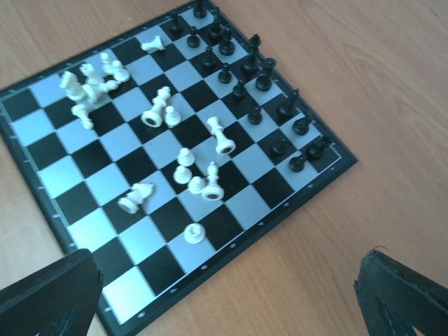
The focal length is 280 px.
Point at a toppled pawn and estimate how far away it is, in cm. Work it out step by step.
Location: (193, 41)
Edge pixels: (193, 26), (193, 47)
Apparent size = 47 - 26 = 21 px
Physical size: about 2.3 cm
Distance from the camera = focal length * physical size / apparent size = 280 * 2.3 / 21 = 30.7 cm
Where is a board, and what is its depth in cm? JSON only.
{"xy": [77, 169], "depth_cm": 26.2}
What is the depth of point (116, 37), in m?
0.319
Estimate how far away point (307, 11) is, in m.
0.374
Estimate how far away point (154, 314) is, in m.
0.226
